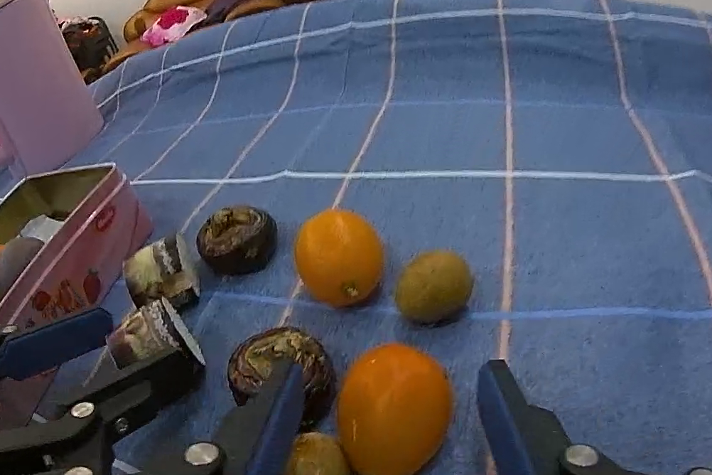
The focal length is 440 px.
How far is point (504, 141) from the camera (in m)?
0.246
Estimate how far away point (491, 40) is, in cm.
30.1
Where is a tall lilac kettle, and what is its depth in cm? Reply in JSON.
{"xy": [36, 105], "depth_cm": 34.2}
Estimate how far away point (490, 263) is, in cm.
18.1
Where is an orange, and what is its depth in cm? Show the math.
Pixel: (396, 400)
Edges: (338, 396), (446, 431)
Size in pixels = sqrt((446 - 338)^2 + (431 - 396)^2) = 114 px
True size: about 3.2 cm
Depth = focal length * true size / size in pixels = 440 * 3.2 / 114 = 12.4 cm
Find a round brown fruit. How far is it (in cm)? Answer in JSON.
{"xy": [317, 474], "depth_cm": 10.9}
